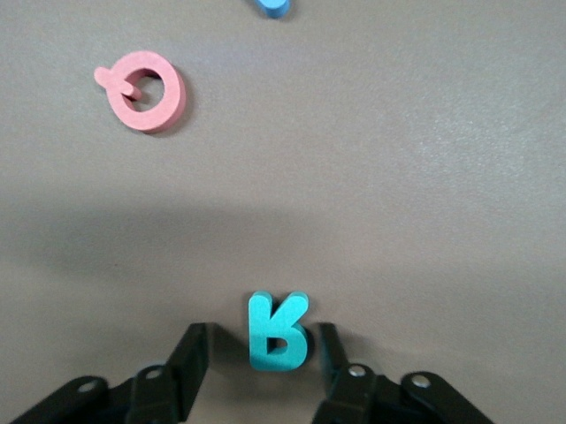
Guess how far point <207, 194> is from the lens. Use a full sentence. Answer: Looking through the camera, point <207, 194> is about 153 millimeters away.
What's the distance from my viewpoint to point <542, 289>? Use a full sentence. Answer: The camera sees point <542, 289> at a depth of 144 millimeters.
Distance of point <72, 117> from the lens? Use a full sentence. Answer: From where the picture was taken, point <72, 117> is about 156 millimeters away.
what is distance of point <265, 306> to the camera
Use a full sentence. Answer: Point <265, 306> sits 146 millimeters from the camera.
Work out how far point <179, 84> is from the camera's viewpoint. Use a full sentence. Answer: The estimated depth of point <179, 84> from the camera is 142 millimeters.
